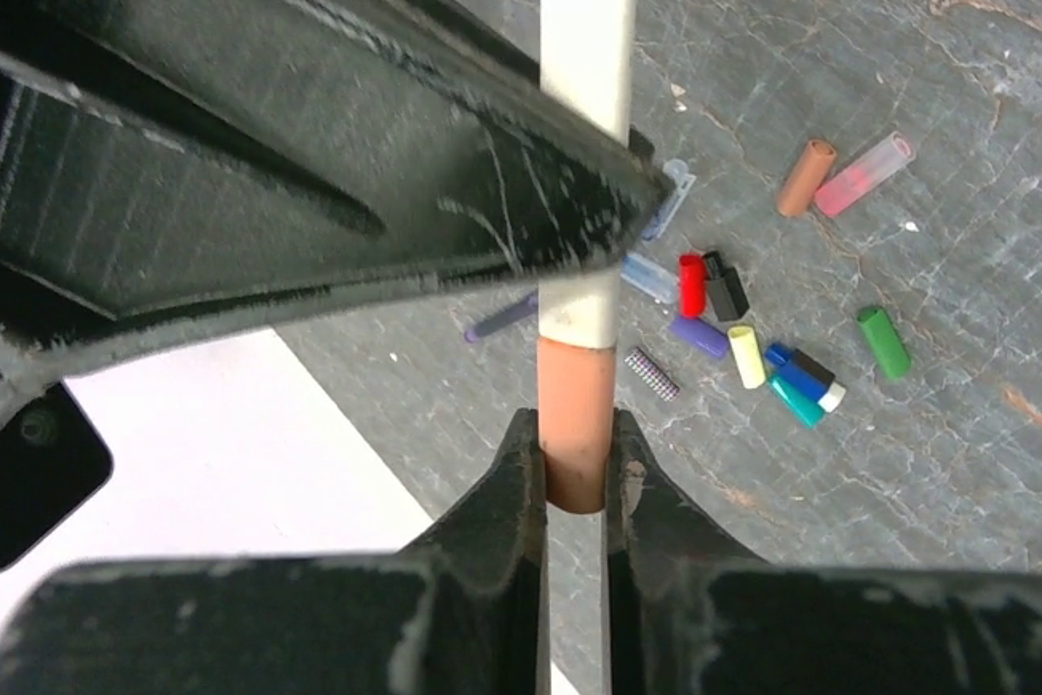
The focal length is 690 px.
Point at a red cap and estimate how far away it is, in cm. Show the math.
Pixel: (689, 264)
Endpoints: (692, 253), (692, 317)
Span in the image = 317 - 253 = 64 px
True span: about 3.2 cm
Distance = focal length * true span / span in the image = 690 * 3.2 / 64 = 34.5 cm
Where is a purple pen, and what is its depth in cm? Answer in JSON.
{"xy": [520, 309], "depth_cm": 42.7}
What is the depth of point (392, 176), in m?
0.086
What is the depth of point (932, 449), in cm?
31.8
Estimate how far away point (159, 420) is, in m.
0.592
